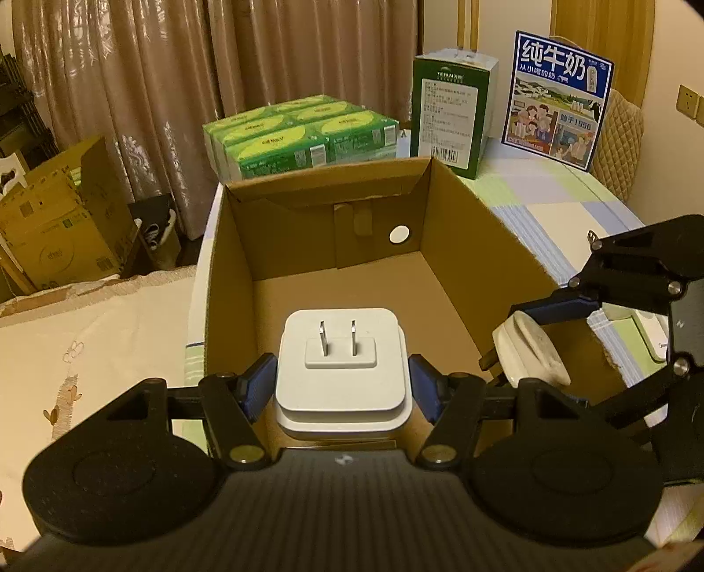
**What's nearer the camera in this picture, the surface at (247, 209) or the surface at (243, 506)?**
the surface at (243, 506)

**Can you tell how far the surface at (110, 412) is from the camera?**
0.067 meters

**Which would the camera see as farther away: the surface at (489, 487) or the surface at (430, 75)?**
the surface at (430, 75)

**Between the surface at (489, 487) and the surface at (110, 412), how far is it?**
0.092 meters

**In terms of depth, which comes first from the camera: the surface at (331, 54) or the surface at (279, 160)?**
the surface at (279, 160)

